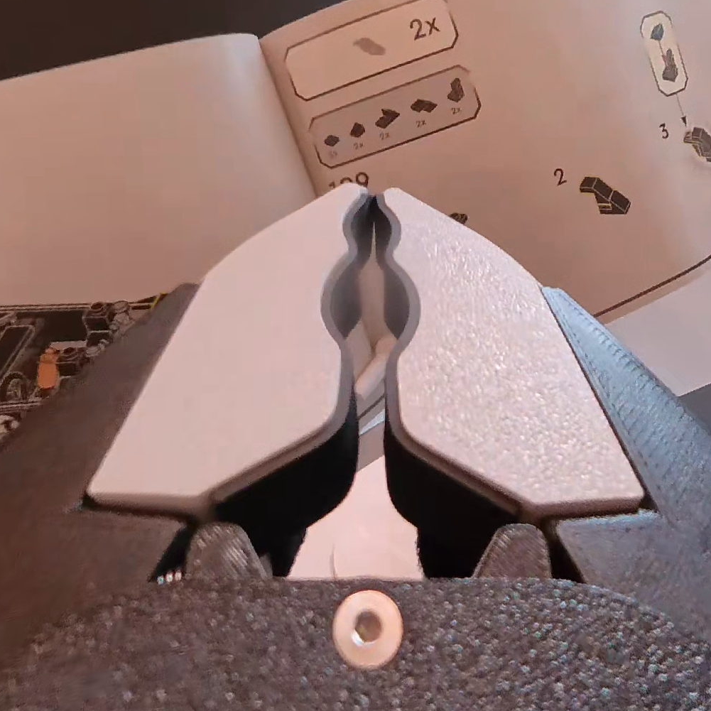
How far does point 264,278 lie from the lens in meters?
0.096

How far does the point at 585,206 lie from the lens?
0.597 ft

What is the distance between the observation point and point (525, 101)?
0.548ft

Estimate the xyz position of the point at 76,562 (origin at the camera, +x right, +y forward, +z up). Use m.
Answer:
(-0.028, 0.064, -0.019)

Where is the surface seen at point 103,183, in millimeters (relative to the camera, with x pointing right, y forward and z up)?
(-63, 140, 45)

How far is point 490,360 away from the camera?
8.2cm

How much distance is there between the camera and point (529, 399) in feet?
0.254

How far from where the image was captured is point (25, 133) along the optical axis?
13.0 centimetres

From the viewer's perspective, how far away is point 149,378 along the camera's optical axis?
0.081 m

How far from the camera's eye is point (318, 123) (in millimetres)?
168

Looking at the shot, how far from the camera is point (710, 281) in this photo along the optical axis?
486 mm

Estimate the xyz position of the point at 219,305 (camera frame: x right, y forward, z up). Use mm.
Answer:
(-21, 91, 9)
